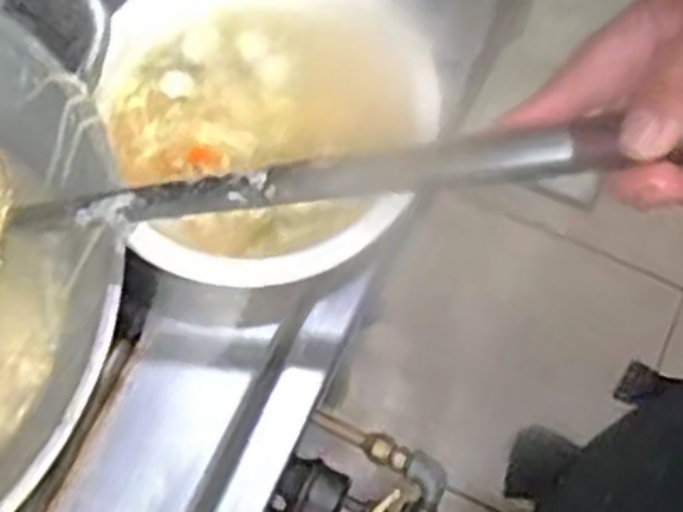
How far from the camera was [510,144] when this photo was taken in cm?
41.2

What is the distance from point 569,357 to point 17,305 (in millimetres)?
1082

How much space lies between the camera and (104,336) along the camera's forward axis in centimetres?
55.4

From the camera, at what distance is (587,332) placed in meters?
1.534

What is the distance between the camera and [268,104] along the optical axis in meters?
0.674

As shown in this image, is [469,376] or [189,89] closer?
[189,89]

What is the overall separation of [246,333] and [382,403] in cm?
87.2

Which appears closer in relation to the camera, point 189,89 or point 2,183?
point 2,183

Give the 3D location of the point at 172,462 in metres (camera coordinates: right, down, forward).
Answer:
(-0.112, 0.136, 0.670)

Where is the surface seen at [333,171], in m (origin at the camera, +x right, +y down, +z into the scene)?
(-0.004, -0.037, 0.439)

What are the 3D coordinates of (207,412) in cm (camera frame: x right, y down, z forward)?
(-8.9, 10.4, 67.6)

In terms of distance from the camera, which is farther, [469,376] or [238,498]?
[469,376]

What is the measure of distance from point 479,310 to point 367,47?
876mm

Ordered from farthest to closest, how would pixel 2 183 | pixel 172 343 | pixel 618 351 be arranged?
pixel 618 351
pixel 172 343
pixel 2 183

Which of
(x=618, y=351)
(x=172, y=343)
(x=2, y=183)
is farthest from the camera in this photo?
(x=618, y=351)

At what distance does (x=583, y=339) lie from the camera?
5.040 ft

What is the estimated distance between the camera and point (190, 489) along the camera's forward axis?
672 mm

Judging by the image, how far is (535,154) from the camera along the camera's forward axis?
1.337 feet

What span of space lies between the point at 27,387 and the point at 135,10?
0.848 ft

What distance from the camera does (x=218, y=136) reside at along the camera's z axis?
66.0 cm

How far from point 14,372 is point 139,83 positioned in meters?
0.208

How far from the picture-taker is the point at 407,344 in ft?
5.032

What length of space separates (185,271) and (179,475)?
15.0 centimetres
